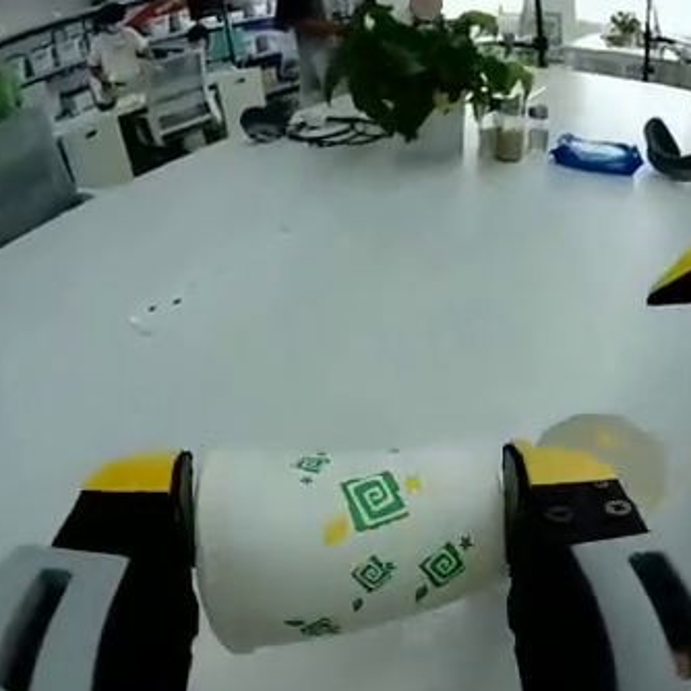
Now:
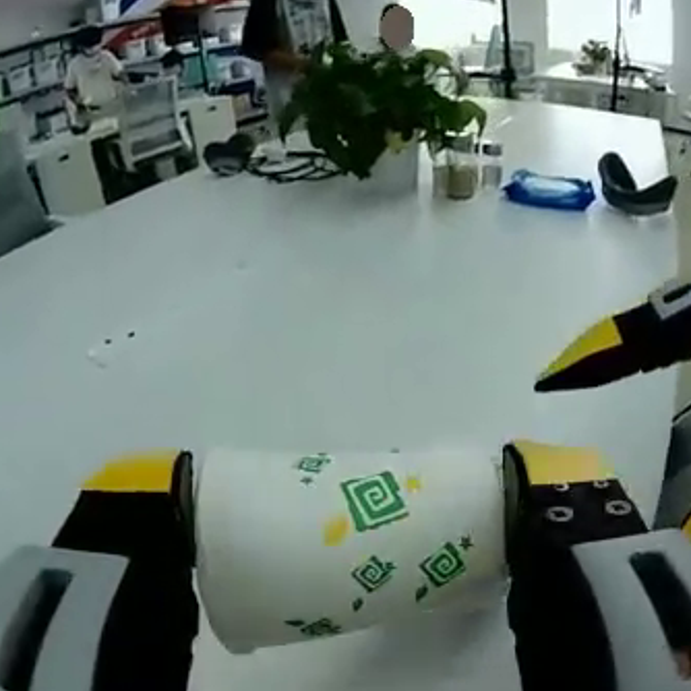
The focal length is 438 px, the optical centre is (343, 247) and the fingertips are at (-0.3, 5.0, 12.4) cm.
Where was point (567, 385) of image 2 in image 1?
[671, 300]
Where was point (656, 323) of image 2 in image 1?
out of view
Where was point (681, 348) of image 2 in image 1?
out of view
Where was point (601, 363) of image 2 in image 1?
out of view
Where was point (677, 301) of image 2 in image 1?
out of view
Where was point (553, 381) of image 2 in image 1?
[661, 294]
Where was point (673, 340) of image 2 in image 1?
out of view
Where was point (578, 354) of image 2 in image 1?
[682, 270]
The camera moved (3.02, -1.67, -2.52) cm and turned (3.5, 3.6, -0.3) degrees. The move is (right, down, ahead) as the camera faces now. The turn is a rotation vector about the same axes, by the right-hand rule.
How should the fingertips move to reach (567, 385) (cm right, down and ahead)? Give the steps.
Match in image 1: (671, 300)
Lens distortion: too large to triangulate
Depth by eye ≈ 18.6 cm
Right of the camera ≈ 10.9 cm
Down from the camera ≈ 6.8 cm
From the fingertips = (right, down, depth) − fingertips = (10.9, 6.8, 18.6) − (-0.3, 5.0, 12.4) = (11.2, 1.8, 6.2) cm
If I closed now, would that point be between the fingertips? no
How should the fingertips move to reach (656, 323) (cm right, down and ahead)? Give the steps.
Match in image 1: out of view, so can't triangulate
Depth by eye ≈ 16.8 cm
Right of the camera ≈ 15.0 cm
Down from the camera ≈ 3.7 cm
From the fingertips = (right, down, depth) − fingertips = (15.0, 3.7, 16.8) − (-0.3, 5.0, 12.4) = (15.3, -1.3, 4.4) cm
If I closed now, would that point be between the fingertips? no
